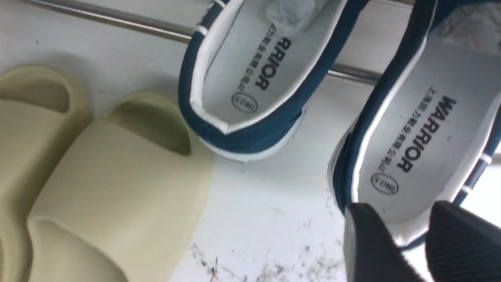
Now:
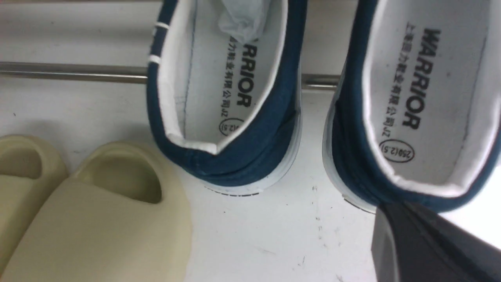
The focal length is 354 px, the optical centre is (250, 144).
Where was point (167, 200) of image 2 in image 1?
[194, 155]
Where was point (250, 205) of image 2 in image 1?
[268, 168]
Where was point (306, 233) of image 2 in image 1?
[315, 200]
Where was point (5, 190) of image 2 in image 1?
[35, 121]
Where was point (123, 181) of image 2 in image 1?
[151, 128]
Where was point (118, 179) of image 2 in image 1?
[146, 126]
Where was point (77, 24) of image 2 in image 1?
out of view
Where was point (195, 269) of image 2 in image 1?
[209, 218]
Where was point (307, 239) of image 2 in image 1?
[315, 205]
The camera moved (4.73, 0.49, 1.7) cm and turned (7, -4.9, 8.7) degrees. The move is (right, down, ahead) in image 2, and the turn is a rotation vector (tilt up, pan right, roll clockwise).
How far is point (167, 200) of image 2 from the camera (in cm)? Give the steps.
In image 1: (194, 155)
Lens distortion: small
Without the rotation = (194, 155) rotated by (-7, 4.9, -8.7) degrees = (230, 204)
Shift in x = 230 - 167 = 63 px
Pixels from centre = 230 - 250 = -20 px
Depth = (focal length * move right - pixels from centre * move ahead) / shift = (354 * 4.73 - (-20) * 1.7) / 63 = (1674.42 - (-34)) / 63 = 1708.42 / 63 = 27.1 cm
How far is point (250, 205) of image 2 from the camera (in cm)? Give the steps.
In image 1: (268, 168)
Lens distortion: small
Without the rotation = (268, 168) rotated by (-7, 4.9, -8.7) degrees = (306, 207)
Shift in x = 306 - 250 = 56 px
Pixels from centre = 306 - 250 = 56 px
Depth = (focal length * move right - pixels from centre * move ahead) / shift = (354 * 4.73 - 56 * 1.7) / 56 = (1674.42 - 95.2) / 56 = 1579.22 / 56 = 28.2 cm
